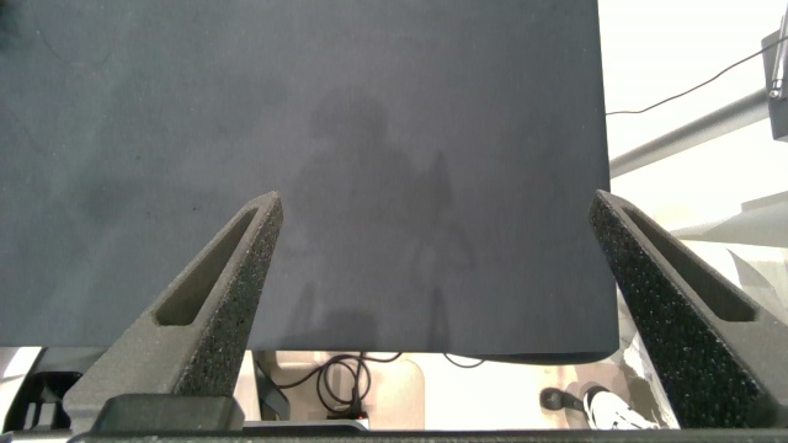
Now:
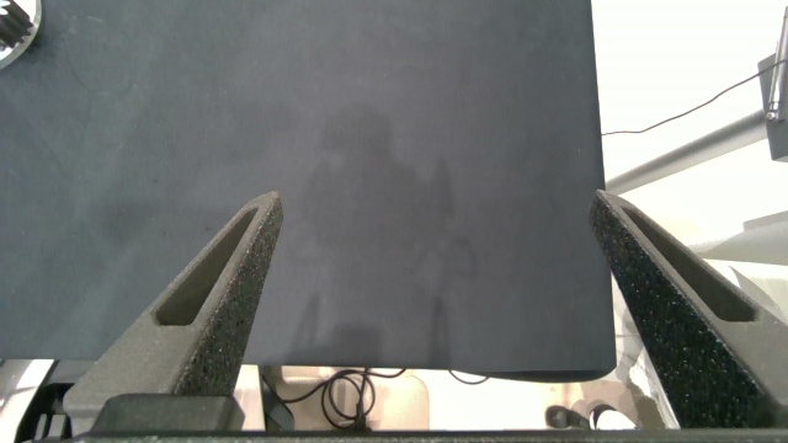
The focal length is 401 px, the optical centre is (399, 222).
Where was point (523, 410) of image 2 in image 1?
[518, 392]
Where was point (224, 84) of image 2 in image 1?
[210, 55]
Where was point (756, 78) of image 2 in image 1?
[759, 55]
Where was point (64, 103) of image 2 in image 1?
[35, 74]
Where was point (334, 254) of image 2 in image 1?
[328, 234]
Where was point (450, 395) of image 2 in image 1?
[445, 379]
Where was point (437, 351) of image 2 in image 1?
[436, 337]
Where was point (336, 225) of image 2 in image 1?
[331, 205]
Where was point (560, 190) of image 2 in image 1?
[563, 168]
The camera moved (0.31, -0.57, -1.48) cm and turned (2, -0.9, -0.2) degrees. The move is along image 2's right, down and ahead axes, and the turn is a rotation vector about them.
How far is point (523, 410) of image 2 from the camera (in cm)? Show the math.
In image 1: (518, 392)
Lens distortion: small
Without the rotation = (518, 392) rotated by (-2, 0.9, 0.2) degrees = (526, 410)
Parallax in x = 526 - 523 = 3 px, too small to triangulate
Estimated depth: about 113.8 cm
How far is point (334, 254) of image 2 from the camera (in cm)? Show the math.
In image 1: (328, 234)
Lens distortion: small
Without the rotation = (328, 234) rotated by (-2, 0.9, 0.2) degrees = (334, 248)
Parallax in y = 248 - 254 = -6 px, too small to triangulate
Estimated depth: about 33.8 cm
